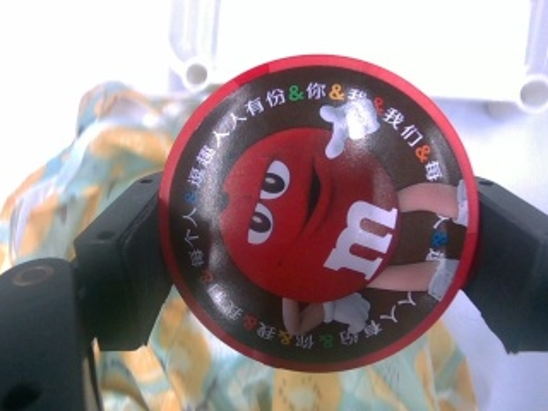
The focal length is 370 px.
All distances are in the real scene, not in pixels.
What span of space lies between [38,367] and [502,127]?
22.6cm

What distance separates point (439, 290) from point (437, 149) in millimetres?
31

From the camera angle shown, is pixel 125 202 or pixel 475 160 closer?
pixel 125 202

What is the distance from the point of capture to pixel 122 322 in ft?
0.254

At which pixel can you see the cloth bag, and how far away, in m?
(33, 213), 0.209 m

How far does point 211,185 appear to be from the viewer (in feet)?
0.275

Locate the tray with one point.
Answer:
[369,52]

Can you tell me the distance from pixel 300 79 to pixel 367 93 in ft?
0.046

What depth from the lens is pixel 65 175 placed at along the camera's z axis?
20.5cm

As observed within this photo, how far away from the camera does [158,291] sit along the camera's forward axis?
8.8 cm

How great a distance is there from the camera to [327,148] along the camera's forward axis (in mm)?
78

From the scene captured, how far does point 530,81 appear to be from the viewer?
16.1 cm

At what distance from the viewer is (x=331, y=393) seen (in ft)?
0.679

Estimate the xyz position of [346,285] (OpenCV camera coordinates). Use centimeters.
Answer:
(1.6, 1.8, 8.3)

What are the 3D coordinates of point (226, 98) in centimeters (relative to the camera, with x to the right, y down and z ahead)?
(-1.0, -2.3, 8.0)

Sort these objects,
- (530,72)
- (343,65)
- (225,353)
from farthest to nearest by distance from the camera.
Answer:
1. (225,353)
2. (530,72)
3. (343,65)

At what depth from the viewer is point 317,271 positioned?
0.083m

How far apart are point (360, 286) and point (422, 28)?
18.1 cm

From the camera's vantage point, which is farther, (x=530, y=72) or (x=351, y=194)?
(x=530, y=72)

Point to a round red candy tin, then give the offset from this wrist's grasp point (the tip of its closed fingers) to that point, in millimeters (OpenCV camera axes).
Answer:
(317, 209), offset (-4, -1, -30)
